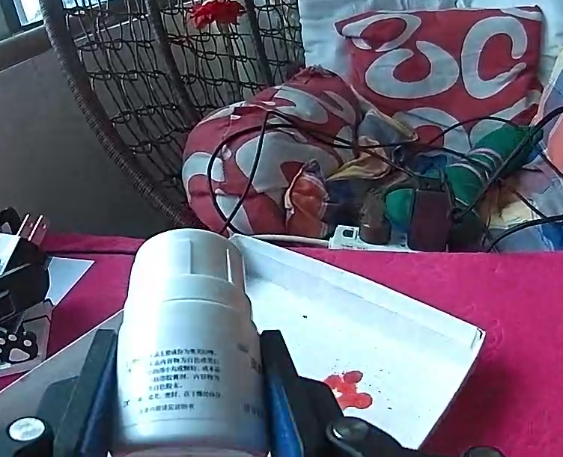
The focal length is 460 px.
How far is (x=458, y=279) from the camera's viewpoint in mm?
377

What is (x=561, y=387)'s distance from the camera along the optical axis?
0.860 feet

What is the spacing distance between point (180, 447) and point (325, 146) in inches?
21.11

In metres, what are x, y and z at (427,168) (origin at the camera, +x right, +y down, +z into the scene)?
(0.221, -0.087, 0.667)

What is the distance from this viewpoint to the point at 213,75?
2.359 feet

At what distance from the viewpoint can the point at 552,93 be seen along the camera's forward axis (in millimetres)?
566

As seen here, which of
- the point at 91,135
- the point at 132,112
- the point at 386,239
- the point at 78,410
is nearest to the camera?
the point at 78,410

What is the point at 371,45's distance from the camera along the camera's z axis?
72.7 cm

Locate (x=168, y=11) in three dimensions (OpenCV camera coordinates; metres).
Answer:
(-0.166, -0.342, 0.652)

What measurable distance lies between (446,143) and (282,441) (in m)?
0.681

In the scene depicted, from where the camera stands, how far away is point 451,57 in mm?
695

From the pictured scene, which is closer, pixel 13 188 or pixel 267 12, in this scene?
pixel 13 188

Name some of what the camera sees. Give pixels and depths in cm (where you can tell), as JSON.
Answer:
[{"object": "charger", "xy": [6, 251]}, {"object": "white tray", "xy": [403, 330], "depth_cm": 32.2}, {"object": "white pill bottle", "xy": [186, 360], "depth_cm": 9.4}]

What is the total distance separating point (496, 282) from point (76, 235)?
483mm

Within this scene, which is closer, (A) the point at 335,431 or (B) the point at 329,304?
(A) the point at 335,431

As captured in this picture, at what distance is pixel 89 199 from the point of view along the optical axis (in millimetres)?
730

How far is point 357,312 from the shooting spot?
35.1cm

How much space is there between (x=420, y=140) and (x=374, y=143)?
109 mm
